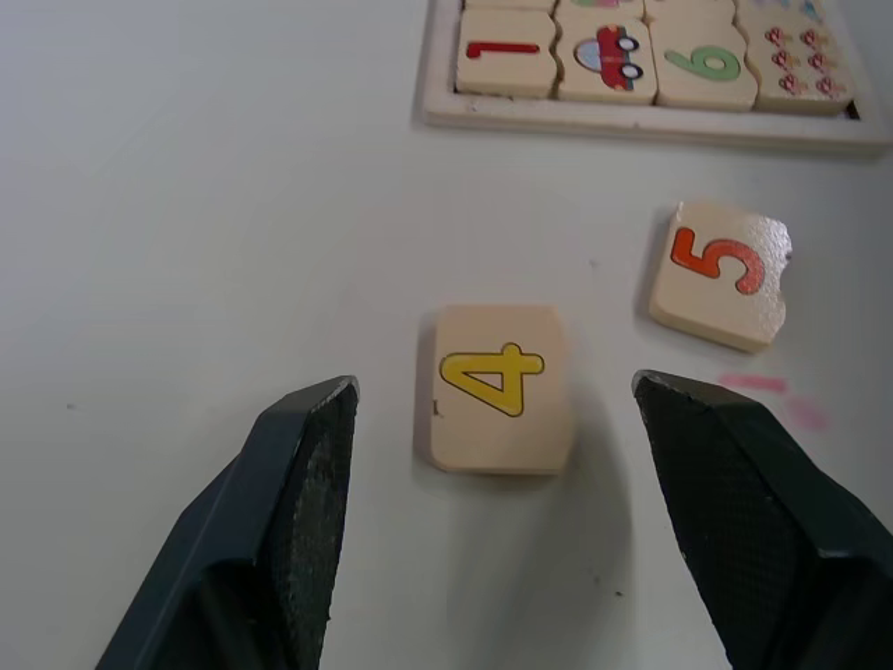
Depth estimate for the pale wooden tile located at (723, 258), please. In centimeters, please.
Estimated at 12.7 centimeters.
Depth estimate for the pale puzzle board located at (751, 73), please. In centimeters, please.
Estimated at 16.1 centimeters.
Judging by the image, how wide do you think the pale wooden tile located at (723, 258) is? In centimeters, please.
roughly 2.7 centimeters
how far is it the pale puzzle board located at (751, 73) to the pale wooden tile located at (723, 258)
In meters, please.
It's about 0.073 meters.
